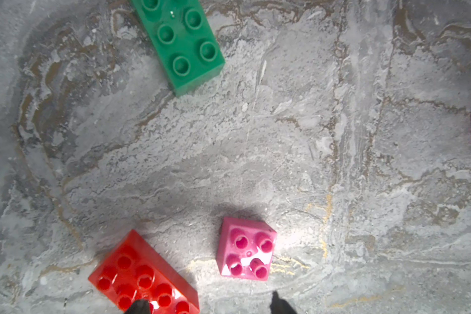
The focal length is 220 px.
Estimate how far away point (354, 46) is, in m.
0.151
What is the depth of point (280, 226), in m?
0.162
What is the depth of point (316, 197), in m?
0.162
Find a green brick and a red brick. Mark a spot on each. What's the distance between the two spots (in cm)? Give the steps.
Green brick: at (184, 41), depth ≈ 12.1 cm
Red brick: at (138, 277), depth ≈ 13.0 cm
Difference across the image ≈ 12.5 cm
Depth difference = 13.0 - 12.1 = 0.9 cm
Total distance = sqrt(difference across the image^2 + depth difference^2) = sqrt(12.5^2 + 0.9^2) = 12.5 cm
